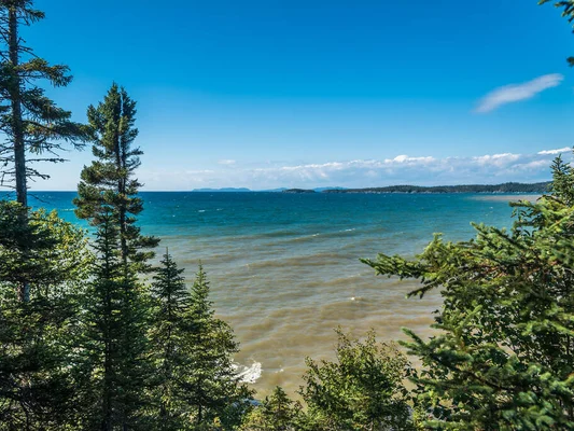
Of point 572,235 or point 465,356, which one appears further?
point 572,235

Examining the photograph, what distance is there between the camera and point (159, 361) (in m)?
10.4

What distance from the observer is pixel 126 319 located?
29.2ft

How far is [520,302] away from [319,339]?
59.1 ft

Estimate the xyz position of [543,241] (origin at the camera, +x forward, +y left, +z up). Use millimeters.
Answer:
(3898, -3045, -315)

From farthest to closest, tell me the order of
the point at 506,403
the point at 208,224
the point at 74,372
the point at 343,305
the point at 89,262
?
the point at 208,224
the point at 343,305
the point at 89,262
the point at 74,372
the point at 506,403

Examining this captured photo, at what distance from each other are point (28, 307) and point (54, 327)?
87.6 inches

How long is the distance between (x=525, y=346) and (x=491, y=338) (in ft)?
2.23

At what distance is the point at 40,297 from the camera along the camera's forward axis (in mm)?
7897

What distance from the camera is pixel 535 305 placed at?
3.82m

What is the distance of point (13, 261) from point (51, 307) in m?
1.87

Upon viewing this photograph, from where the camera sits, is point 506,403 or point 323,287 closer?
point 506,403

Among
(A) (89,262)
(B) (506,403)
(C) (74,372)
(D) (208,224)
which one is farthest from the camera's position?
(D) (208,224)

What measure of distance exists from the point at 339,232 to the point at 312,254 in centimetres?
2176

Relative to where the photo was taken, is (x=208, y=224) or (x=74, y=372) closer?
(x=74, y=372)

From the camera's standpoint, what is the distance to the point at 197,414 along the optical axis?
12.5m

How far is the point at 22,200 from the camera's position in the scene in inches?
421

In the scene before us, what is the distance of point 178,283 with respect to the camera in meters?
12.0

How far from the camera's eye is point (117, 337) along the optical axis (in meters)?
8.72

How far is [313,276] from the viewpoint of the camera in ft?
111

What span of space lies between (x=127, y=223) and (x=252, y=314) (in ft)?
36.1

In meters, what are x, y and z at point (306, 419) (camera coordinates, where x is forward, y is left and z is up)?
(9.35, -0.55, -5.89)

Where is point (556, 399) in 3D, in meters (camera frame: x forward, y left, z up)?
(3.48, -2.86, -1.95)
